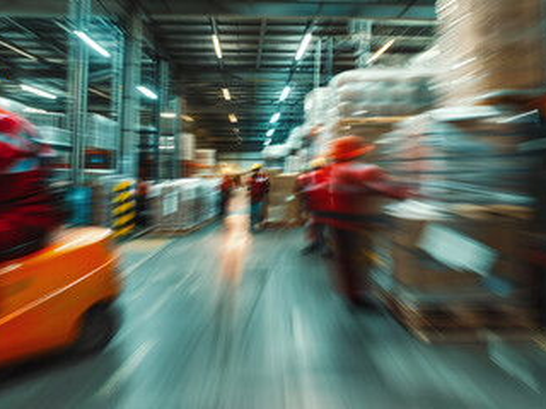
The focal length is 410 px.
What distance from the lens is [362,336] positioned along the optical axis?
3.05 m

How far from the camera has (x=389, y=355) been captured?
2.70 metres

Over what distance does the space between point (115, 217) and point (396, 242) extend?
6.66m

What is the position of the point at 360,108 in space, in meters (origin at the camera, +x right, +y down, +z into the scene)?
(1.24, -1.35, 5.70)

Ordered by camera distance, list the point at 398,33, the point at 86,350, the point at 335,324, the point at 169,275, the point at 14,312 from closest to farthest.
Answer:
the point at 14,312, the point at 86,350, the point at 335,324, the point at 169,275, the point at 398,33

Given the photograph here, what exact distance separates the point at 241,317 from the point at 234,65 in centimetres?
1328

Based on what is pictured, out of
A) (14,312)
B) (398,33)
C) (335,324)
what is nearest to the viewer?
(14,312)

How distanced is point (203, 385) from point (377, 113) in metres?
4.49

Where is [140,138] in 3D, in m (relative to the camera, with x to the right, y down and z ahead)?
(-3.70, -1.84, 11.52)

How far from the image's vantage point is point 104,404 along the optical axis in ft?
6.92

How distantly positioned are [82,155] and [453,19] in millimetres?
6437

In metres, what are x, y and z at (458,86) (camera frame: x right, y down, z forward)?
(1.46, -0.93, 3.18)

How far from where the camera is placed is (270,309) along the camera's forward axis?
3.75 metres

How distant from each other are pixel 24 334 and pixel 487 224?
296 centimetres

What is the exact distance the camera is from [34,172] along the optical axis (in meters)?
2.41

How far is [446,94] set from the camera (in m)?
3.41

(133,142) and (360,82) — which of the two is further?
(133,142)

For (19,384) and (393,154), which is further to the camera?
(393,154)

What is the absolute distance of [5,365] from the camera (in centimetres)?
232

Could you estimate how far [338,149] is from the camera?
11.3ft

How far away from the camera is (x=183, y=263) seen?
19.2 feet

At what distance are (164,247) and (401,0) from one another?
306 inches

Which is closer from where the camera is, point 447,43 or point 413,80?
point 447,43
